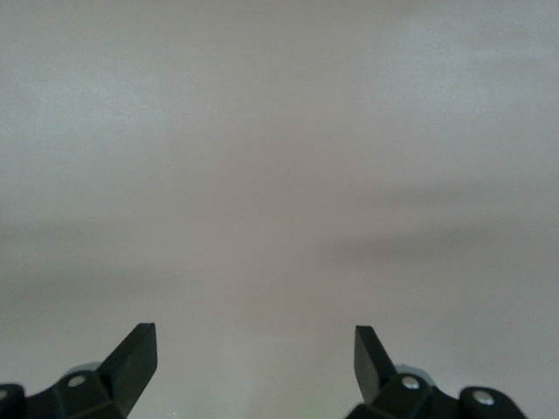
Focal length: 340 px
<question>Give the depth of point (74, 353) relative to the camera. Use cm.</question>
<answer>54.3 cm</answer>
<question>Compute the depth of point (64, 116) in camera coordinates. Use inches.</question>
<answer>18.8 in</answer>
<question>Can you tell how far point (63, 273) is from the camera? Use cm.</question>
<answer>51.9 cm</answer>
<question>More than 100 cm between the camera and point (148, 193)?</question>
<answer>No</answer>
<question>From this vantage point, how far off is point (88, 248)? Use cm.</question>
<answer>51.2 cm</answer>
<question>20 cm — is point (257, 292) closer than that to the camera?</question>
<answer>No</answer>
